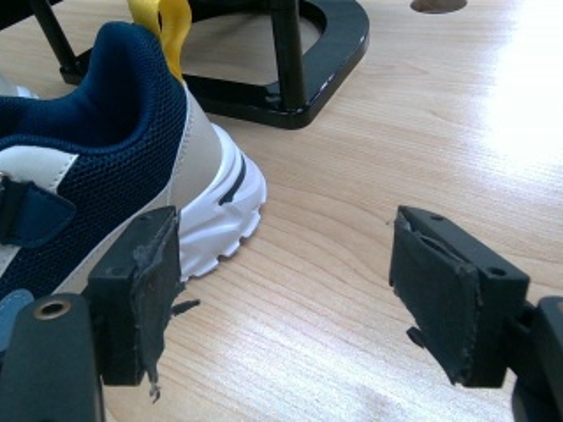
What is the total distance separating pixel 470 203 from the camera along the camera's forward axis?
201 millimetres

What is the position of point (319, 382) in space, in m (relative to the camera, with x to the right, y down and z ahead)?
(0.014, 0.066, 0.147)

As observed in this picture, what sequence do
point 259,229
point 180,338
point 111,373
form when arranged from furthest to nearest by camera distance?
point 259,229 → point 180,338 → point 111,373

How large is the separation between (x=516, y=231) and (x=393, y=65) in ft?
0.56

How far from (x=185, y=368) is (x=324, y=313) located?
63 mm

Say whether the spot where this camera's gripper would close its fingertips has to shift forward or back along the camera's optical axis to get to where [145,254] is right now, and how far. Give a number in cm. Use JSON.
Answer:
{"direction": "back", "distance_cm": 3.6}

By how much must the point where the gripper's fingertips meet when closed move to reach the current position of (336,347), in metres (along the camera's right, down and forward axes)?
(0.022, 0.047, 0.043)

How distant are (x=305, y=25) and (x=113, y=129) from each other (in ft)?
0.88

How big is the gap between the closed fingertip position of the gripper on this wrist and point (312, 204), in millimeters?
101

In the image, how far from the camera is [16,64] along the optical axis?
41.1cm

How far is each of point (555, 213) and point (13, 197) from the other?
0.747 ft

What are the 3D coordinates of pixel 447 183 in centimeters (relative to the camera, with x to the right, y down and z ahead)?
(8.9, -1.5, 21.2)

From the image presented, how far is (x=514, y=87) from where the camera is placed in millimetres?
266

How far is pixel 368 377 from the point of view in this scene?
0.15 metres

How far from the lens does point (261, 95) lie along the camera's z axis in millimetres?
273

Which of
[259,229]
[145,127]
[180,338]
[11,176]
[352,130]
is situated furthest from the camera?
[352,130]

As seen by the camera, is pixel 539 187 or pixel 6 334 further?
pixel 539 187

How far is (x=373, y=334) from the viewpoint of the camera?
158 mm

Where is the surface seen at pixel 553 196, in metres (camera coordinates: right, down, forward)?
(0.134, -0.007, 0.199)

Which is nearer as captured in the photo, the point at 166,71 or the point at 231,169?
the point at 166,71

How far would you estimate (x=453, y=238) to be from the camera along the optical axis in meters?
0.09

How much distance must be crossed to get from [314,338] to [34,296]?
108 mm

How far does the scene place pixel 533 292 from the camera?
16.4 cm

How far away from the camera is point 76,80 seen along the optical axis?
347 mm

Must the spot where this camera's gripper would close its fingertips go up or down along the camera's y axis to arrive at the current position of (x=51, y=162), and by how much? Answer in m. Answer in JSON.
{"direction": "up", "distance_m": 0.024}

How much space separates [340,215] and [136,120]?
11.1 centimetres
